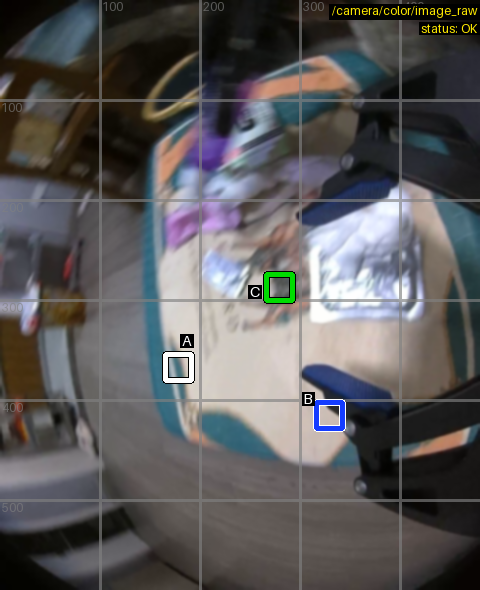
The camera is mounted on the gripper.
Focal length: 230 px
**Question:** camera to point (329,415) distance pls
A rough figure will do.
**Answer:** 170 mm

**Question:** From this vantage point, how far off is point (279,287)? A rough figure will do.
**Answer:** 209 mm

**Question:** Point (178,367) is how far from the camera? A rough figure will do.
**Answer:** 269 mm

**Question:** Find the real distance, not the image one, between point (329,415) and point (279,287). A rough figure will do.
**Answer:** 128 mm

